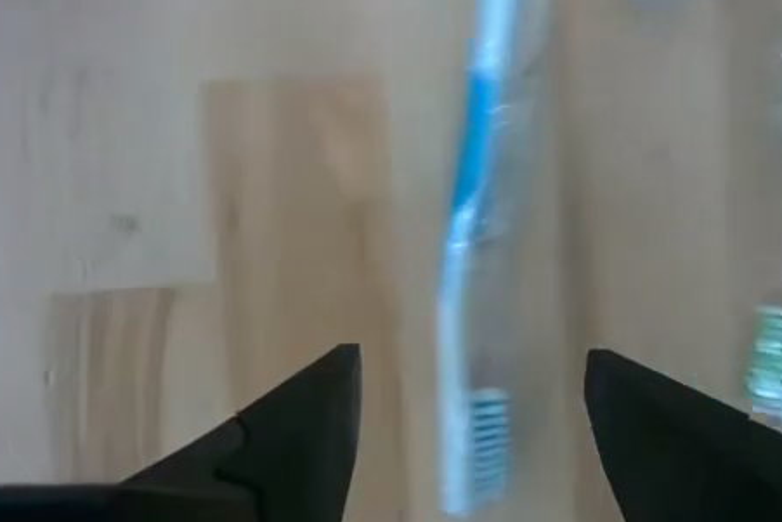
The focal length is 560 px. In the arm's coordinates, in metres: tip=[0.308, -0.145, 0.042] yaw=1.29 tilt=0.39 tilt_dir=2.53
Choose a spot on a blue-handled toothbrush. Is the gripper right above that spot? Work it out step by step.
Blue-handled toothbrush: pixel (453, 319)
Spot straight below the gripper: (445, 350)
Offset right in the image ≈ 0.002 m
Offset up in the image ≈ 0.008 m
Image right, in the arm's axes = (cos(yaw), sin(yaw)) = (cos(1.29), sin(1.29)) = (0.277, 0.961)
Image up, in the arm's axes = (-sin(yaw), cos(yaw)) = (-0.961, 0.277)
Move = offset right · image right + offset up · image up = 0.002 · (0.277, 0.961) + 0.008 · (-0.961, 0.277) = (-0.007, 0.004) m
Target = tip + move = (0.308, -0.145) + (-0.007, 0.004) = (0.301, -0.141) m
Distance to move = √((-0.007)² + 0.004²) = 0.008 m
Lined up (within 0.02 m)? 0.008 < 0.02, so yes
